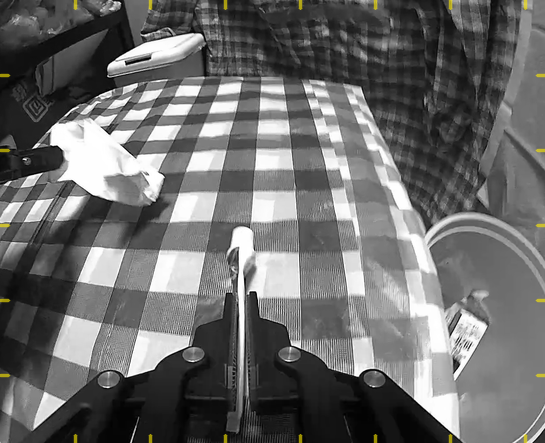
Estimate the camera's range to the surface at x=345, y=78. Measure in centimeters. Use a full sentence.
Relative to the camera, the surface at x=345, y=78 sits at a depth of 56.5 centimetres.
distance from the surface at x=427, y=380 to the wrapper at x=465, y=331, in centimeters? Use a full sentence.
The Euclidean distance from the surface at x=427, y=380 to the wrapper at x=465, y=331 measures 24.9 centimetres.
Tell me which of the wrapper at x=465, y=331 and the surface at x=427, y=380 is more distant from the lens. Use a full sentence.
In this photo, of the wrapper at x=465, y=331 and the surface at x=427, y=380, the more distant one is the wrapper at x=465, y=331.
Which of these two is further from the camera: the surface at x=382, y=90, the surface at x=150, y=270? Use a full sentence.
In this photo, of the surface at x=382, y=90 and the surface at x=150, y=270, the more distant one is the surface at x=382, y=90.
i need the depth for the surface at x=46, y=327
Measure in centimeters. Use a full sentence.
The distance from the camera to the surface at x=46, y=327 is 12.7 centimetres.
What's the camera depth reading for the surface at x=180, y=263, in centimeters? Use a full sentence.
The surface at x=180, y=263 lies at roughly 16.9 centimetres from the camera.
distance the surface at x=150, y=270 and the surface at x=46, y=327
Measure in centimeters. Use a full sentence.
distance from the surface at x=150, y=270 to the surface at x=46, y=327 is roughly 9.0 centimetres
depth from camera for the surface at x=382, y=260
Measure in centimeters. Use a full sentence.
The distance from the camera to the surface at x=382, y=260 is 16.8 centimetres.
